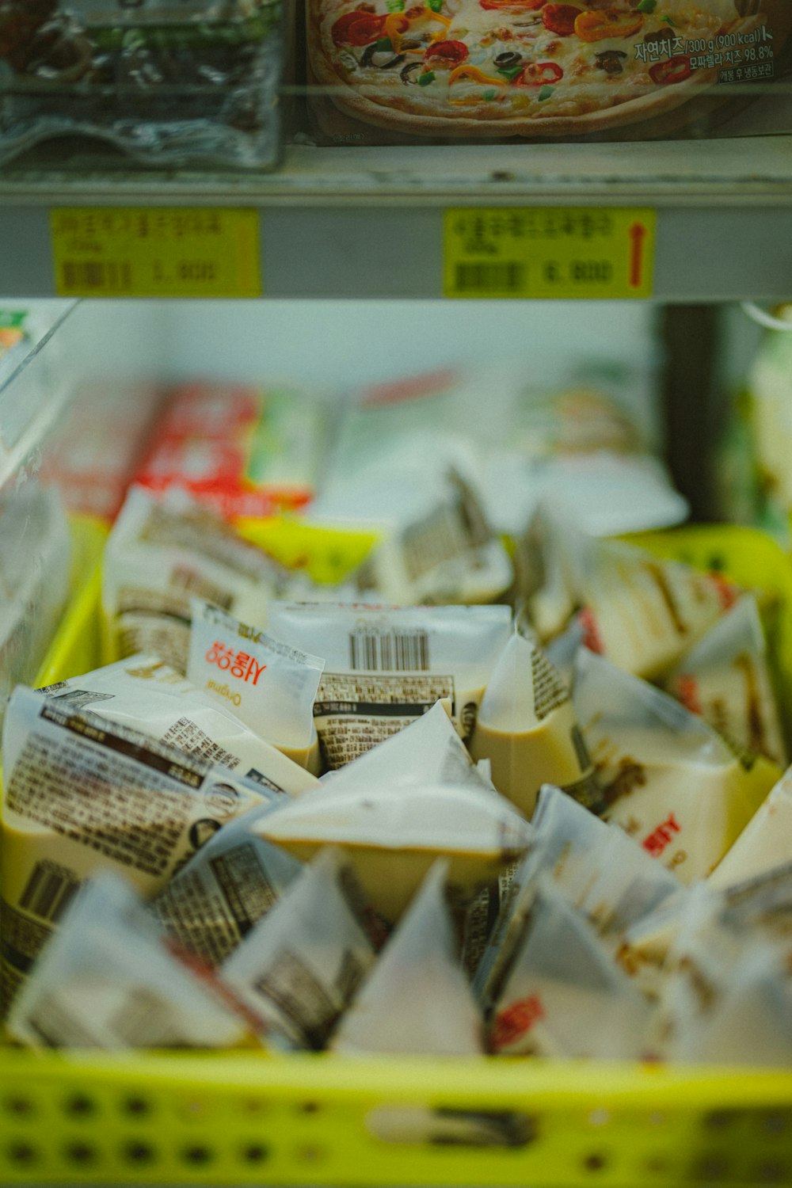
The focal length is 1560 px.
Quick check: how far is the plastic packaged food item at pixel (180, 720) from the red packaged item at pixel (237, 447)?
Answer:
roughly 48.0 centimetres
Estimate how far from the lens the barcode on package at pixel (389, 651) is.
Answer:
roughly 60.8 centimetres
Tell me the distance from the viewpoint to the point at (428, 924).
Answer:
roughly 47.9 centimetres
